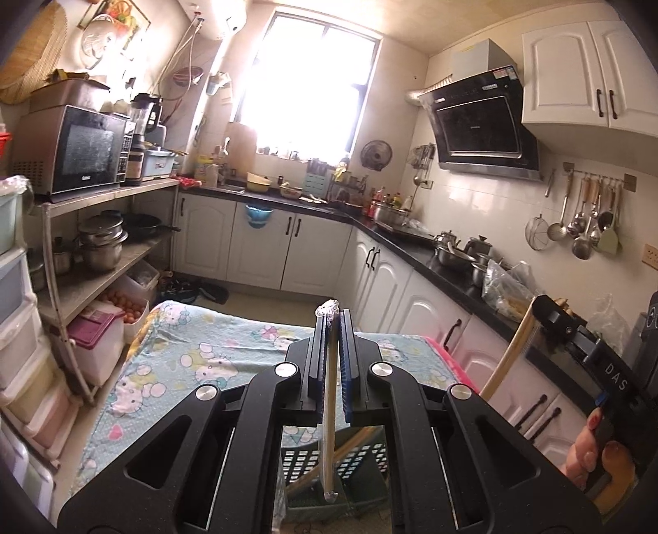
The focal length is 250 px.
Input: For this image, determine the depth of the spot at pixel <495, 224>. I need it in centimetres. Answer in JSON.
Output: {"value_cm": 120.0}
Input: Measure how far the spot at pixel <495, 224> and the spot at pixel <377, 201> are from each other. I need it in centimetres. Answer in JSON.
Output: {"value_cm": 89.3}
Input: The spot at pixel <137, 391> or the spot at pixel <267, 289>, farther from camera? Answer in JSON.
Output: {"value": "spot at pixel <267, 289>"}
Input: camera-to-spot at pixel <377, 201> minus camera-to-spot at pixel <502, 401> (centimetres)? Answer in JSON.
Output: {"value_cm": 135.4}
Input: Need depth of the spot at pixel <211, 302> from the camera. I need it in centimetres. Answer in JSON.
Output: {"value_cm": 158.3}
Input: If you measured straight from the spot at pixel <267, 289> to the spot at pixel <299, 452> with a ruler, what would you get (centimetres)? Answer in JSON.
Output: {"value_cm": 167.8}
Input: Depth estimate for the spot at pixel <299, 452>, please. I need it in centimetres. Answer in JSON.
Output: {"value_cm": 21.3}
Input: So how far is the spot at pixel <502, 401> from the spot at pixel <137, 391> (centimetres)? Answer in JSON.
Output: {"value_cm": 82.6}
